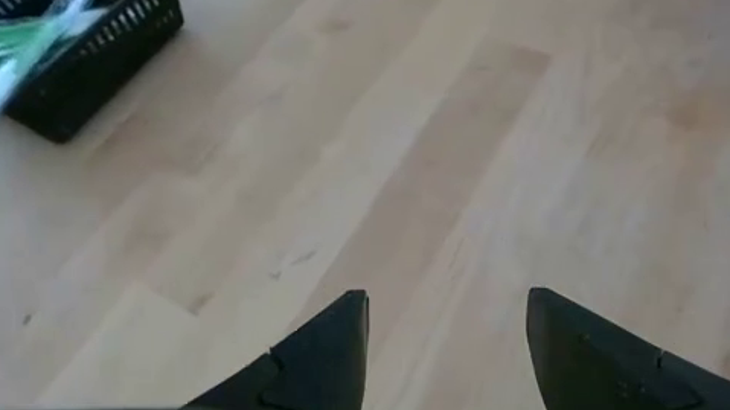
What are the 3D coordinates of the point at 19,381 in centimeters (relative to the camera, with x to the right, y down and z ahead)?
(-17.7, 9.1, 26.0)

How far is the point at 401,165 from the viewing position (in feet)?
0.950

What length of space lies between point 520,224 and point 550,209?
0.062 ft

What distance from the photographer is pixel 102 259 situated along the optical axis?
29.1cm

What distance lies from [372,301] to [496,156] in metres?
0.110

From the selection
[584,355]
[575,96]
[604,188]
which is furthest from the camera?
[575,96]

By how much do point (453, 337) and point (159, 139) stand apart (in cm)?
22.8

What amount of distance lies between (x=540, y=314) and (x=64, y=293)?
0.912 feet

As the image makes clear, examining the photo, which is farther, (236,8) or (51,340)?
(236,8)

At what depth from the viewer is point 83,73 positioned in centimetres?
33.1

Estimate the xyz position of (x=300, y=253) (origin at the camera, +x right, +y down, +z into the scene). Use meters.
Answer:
(-0.034, 0.027, 0.271)

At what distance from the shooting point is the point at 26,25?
0.347 metres

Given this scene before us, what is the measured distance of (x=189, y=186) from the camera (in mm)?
308

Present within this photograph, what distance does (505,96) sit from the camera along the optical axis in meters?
0.303

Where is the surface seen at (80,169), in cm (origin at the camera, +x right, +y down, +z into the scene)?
(-18.3, -2.2, 33.0)

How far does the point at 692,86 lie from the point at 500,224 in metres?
0.151

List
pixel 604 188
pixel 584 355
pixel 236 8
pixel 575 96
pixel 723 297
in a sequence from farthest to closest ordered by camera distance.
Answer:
pixel 236 8 > pixel 575 96 > pixel 604 188 > pixel 723 297 > pixel 584 355

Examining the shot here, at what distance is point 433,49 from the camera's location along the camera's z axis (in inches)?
13.15

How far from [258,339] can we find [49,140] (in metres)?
0.207

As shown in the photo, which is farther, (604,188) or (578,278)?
(604,188)

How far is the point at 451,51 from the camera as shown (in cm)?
33.0

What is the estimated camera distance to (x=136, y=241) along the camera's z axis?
293 millimetres

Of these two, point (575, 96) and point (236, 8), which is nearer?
point (575, 96)
